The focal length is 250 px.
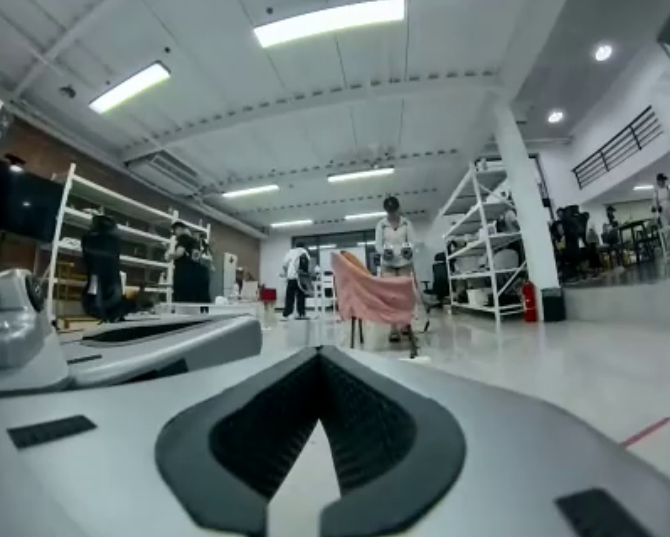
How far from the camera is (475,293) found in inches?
136.31

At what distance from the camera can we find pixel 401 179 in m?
5.111

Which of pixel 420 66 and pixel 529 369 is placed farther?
pixel 420 66

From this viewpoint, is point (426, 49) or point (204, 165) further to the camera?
point (204, 165)

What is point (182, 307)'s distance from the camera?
252.1cm

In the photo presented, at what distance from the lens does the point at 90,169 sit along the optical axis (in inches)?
112.86

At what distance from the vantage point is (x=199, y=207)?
5086 mm

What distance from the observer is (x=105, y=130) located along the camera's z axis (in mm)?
2685

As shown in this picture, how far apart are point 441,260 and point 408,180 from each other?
184.1cm

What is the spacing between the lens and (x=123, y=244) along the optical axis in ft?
11.428

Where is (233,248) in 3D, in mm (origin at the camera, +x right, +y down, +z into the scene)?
(-2599, -467, 6187)

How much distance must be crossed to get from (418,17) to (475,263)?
12.728ft

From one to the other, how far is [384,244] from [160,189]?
14.676 feet

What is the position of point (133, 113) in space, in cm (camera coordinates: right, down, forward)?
(-282.9, -205.4, 250.8)

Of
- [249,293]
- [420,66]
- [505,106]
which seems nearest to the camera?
[420,66]

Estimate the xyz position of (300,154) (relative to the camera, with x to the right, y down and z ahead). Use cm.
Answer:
(-61.1, -202.8, 417.3)

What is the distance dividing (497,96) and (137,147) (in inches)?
219.05

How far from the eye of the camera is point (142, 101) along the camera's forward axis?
2.338 metres

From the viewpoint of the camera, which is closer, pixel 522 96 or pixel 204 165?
pixel 522 96

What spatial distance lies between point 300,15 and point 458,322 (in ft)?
12.387

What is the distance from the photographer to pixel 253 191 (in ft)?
15.917

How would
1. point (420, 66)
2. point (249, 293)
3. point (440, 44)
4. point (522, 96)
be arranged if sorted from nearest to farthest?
point (440, 44) → point (420, 66) → point (522, 96) → point (249, 293)

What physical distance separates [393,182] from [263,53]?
377.7cm
